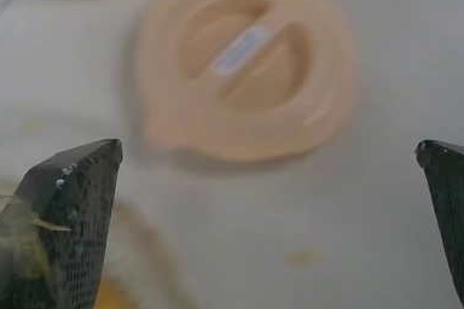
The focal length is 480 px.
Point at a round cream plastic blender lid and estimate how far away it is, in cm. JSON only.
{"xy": [245, 68], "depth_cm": 27.3}
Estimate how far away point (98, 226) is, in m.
0.086
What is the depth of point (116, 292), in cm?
23.4
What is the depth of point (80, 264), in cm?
7.5
